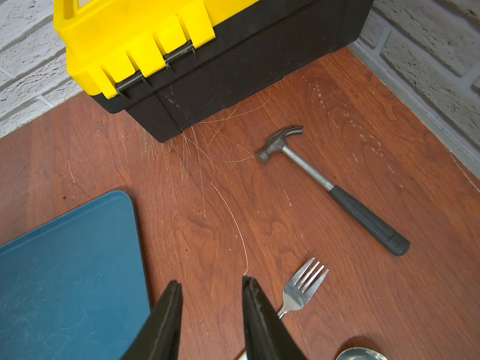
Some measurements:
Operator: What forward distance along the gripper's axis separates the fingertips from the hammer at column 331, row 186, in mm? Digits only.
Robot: 135
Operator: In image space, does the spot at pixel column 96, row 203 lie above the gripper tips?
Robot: yes
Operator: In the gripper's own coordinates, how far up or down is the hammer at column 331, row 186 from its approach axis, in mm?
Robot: 22 down
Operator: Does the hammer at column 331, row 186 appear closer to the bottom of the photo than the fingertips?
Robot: no
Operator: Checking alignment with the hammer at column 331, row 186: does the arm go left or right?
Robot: right
